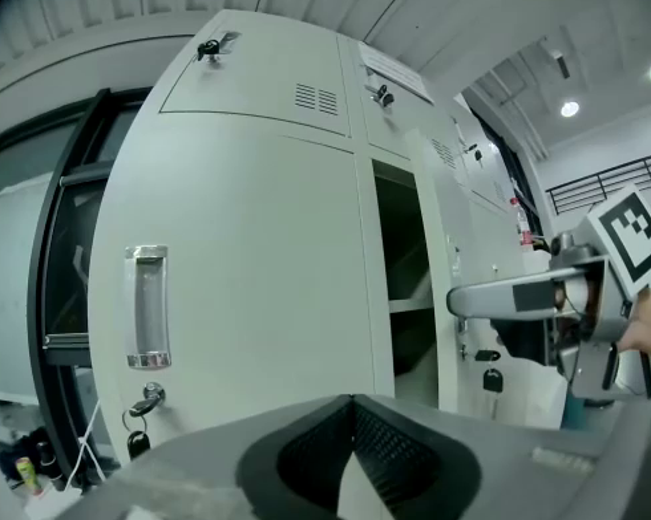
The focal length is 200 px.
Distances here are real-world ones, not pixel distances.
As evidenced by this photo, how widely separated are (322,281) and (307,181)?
0.12m

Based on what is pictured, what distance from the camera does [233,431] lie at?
5.7 cm

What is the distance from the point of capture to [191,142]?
0.19m

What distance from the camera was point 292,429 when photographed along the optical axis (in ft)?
0.20

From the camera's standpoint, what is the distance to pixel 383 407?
0.08 meters

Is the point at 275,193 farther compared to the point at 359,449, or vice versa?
the point at 275,193

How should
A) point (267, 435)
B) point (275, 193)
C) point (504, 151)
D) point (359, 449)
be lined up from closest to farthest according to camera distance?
point (267, 435)
point (359, 449)
point (275, 193)
point (504, 151)

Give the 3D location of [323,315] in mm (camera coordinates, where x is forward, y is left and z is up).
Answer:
(198, 2, -56)

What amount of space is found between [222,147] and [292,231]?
12.6 centimetres

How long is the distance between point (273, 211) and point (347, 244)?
0.09 metres

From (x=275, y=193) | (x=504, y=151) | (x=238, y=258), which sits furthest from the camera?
(x=504, y=151)

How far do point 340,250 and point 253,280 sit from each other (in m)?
0.10

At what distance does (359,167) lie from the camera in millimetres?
267

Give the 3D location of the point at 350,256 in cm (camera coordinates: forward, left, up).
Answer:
(22.7, -2.8, 0.4)

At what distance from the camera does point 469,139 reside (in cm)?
48.3

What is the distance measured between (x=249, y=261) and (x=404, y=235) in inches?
8.11

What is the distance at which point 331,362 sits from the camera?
18.7 cm

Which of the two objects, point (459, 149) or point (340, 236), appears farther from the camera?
point (459, 149)

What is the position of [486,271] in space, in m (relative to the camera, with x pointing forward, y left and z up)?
(0.342, -0.334, -0.013)

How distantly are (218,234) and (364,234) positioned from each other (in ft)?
0.52

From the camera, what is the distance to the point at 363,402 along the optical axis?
0.08m

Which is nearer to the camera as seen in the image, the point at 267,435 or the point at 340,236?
the point at 267,435

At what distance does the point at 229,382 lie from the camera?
149mm
